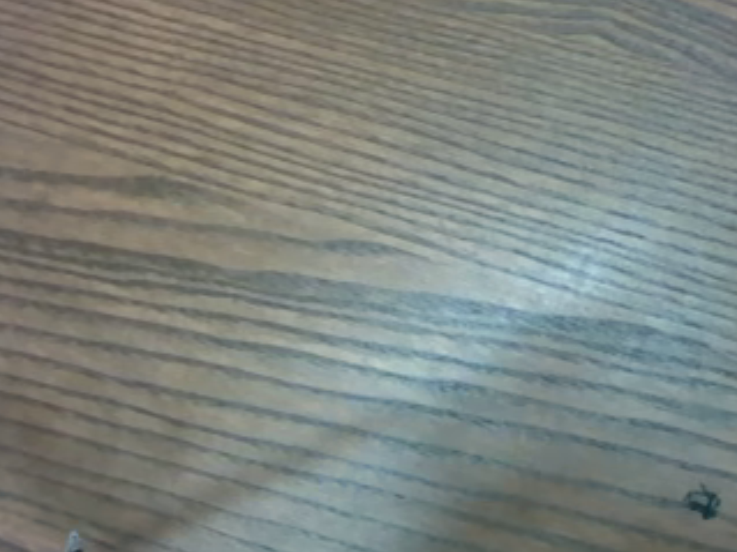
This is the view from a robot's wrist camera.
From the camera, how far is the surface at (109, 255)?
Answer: 26.0 centimetres
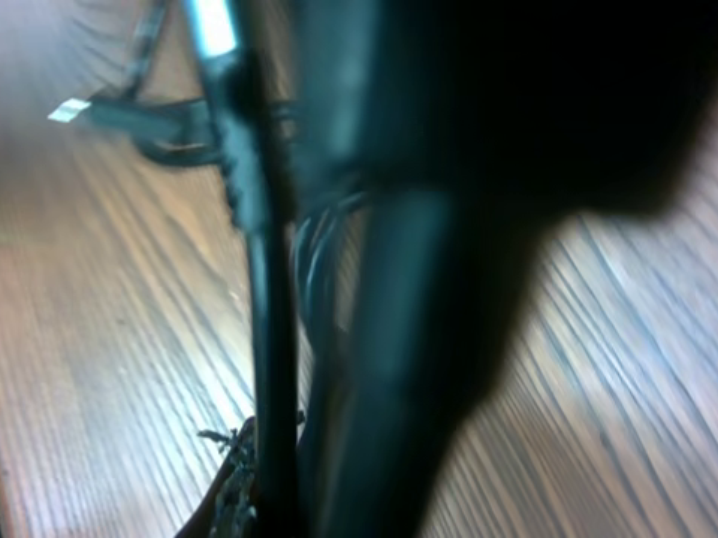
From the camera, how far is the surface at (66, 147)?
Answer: 29.7 centimetres
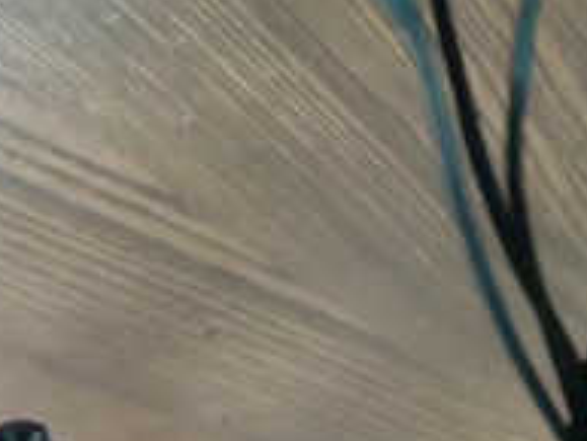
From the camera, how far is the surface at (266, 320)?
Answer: 49.6 centimetres
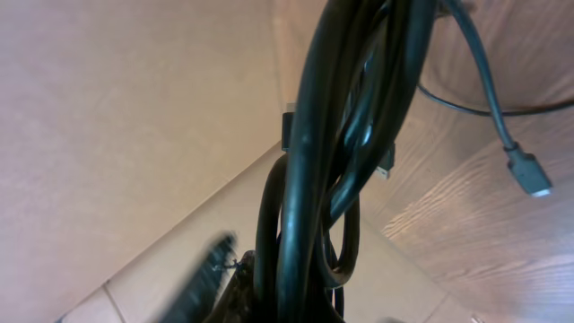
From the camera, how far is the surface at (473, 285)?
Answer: 62.4 centimetres
